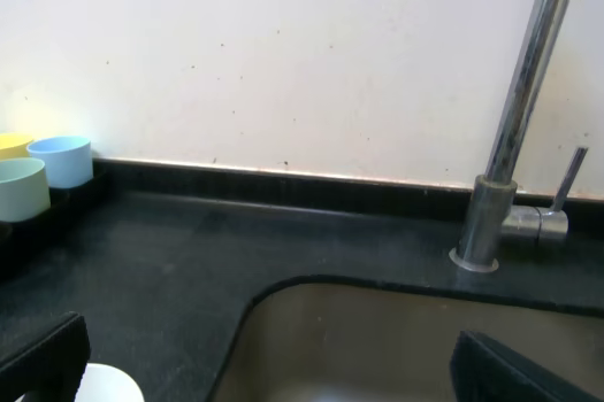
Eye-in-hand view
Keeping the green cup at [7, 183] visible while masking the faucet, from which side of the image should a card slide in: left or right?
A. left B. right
B. right
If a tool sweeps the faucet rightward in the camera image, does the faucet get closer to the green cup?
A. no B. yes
A. no
